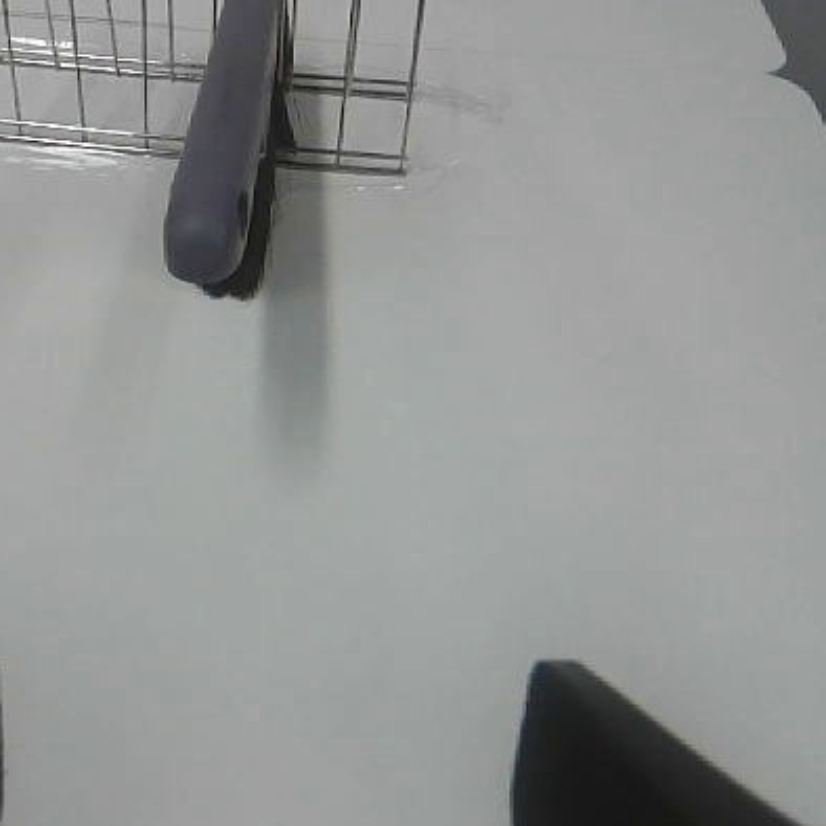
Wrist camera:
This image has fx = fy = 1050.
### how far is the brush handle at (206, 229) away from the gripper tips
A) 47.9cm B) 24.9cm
B

